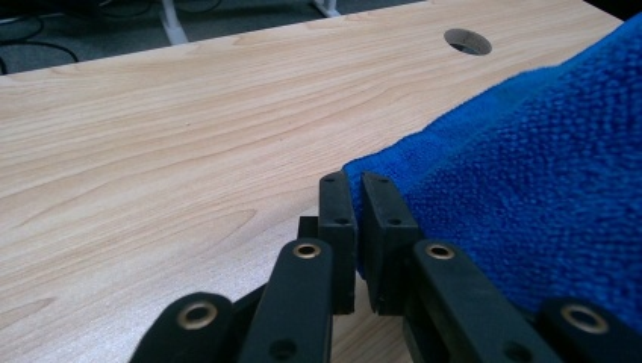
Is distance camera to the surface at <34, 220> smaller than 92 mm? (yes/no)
no
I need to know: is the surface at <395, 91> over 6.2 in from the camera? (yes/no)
yes
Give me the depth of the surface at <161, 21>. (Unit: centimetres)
141.0
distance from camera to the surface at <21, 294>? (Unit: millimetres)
146
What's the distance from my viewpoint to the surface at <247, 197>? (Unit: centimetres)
19.2
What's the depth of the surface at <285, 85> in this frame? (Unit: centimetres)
25.6
